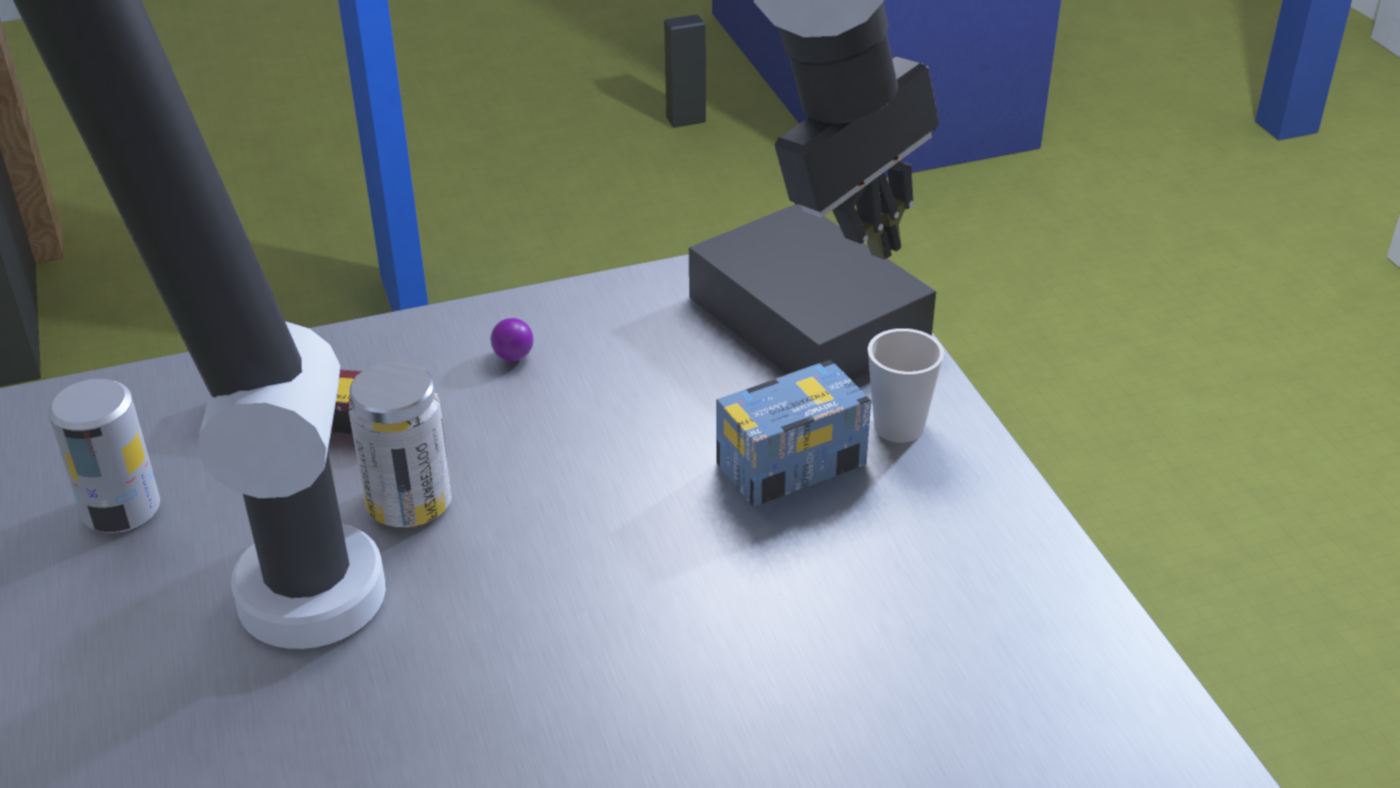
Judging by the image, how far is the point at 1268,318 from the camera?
10.147ft

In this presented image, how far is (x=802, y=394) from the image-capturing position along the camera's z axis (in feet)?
4.704

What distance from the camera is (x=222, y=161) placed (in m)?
3.572

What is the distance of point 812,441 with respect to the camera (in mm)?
1420

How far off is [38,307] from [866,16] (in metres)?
2.533

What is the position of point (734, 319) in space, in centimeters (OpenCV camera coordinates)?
(3.4, -7.3, 161.9)

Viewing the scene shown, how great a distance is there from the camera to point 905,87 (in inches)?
43.64

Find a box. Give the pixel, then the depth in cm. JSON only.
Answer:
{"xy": [792, 432], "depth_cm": 140.1}

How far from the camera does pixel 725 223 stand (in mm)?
3364

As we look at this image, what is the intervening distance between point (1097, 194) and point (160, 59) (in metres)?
2.677

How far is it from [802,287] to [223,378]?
2.003 ft

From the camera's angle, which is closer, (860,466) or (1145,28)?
(860,466)

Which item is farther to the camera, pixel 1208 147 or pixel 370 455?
pixel 1208 147

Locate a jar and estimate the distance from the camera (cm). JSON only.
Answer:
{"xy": [400, 444], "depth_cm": 135.0}

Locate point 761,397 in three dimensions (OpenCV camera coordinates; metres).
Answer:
(0.053, 0.003, 1.431)

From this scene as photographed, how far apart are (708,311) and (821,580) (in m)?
0.389

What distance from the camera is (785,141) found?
3.556ft

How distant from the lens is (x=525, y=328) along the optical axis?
1.578 meters

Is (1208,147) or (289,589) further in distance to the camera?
(1208,147)
